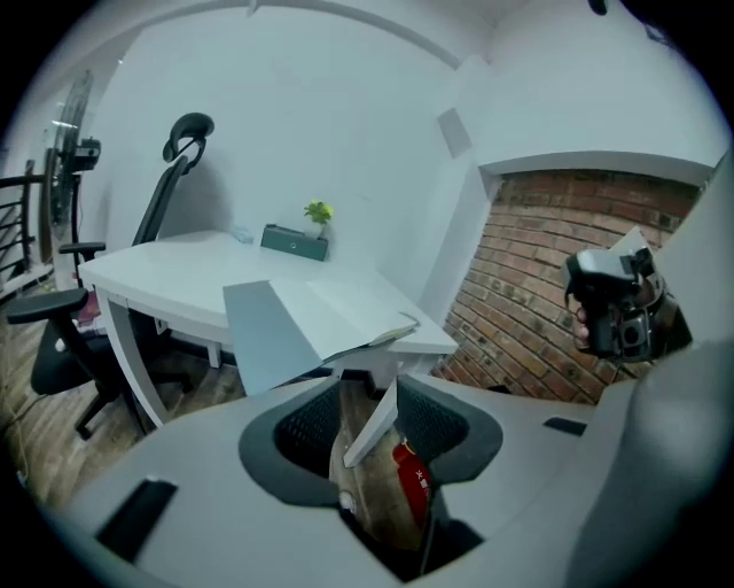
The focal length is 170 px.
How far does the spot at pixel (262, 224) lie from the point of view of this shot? 63.3 cm or so.
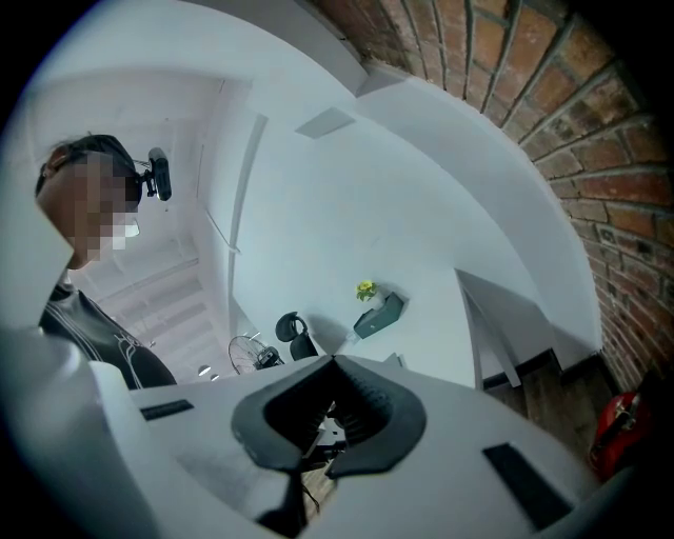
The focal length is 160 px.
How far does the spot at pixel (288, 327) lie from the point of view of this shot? 93.7 cm or so.
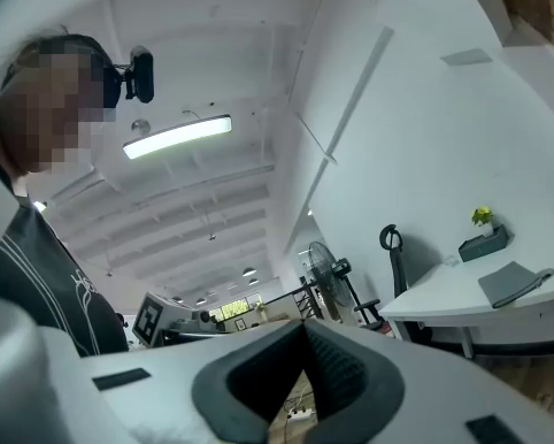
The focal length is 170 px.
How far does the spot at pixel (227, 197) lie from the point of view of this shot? 406.3 cm or so.
